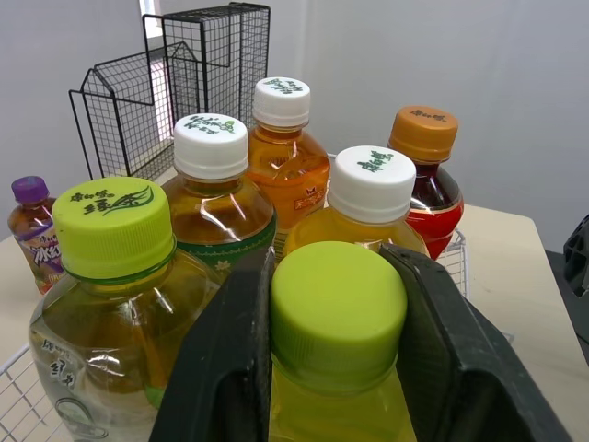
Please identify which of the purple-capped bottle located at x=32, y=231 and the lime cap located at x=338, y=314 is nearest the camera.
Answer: the lime cap
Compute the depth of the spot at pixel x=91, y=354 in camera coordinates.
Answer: 10.9 cm
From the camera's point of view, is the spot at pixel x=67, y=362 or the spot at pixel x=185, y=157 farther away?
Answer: the spot at pixel x=185, y=157
